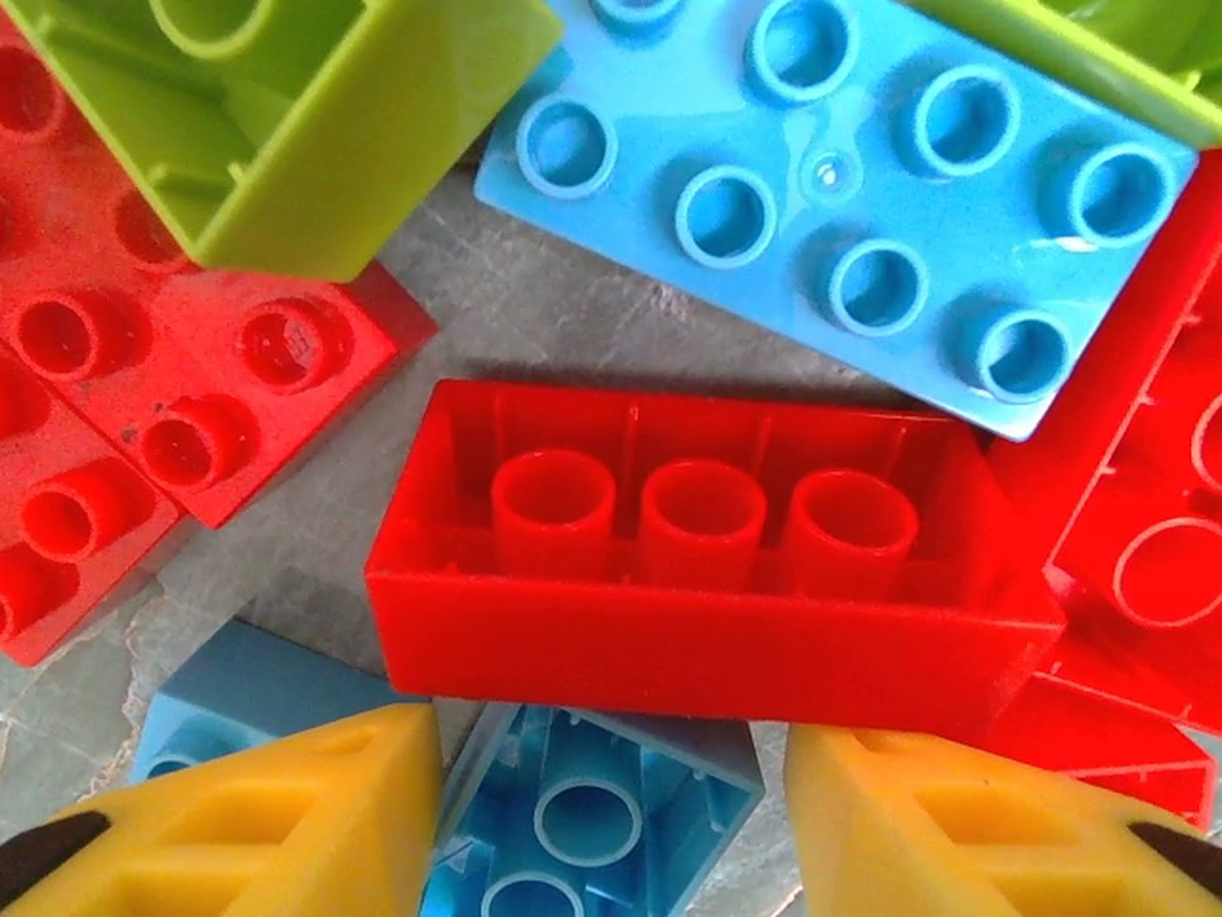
Straight-line distance, the red lego @ (x=587, y=549) to the light blue lego @ (x=837, y=170)?
43 millimetres

Can you estimate how long the red lego @ (x=587, y=549) is?
61 millimetres

the red lego @ (x=587, y=549), width
34 millimetres

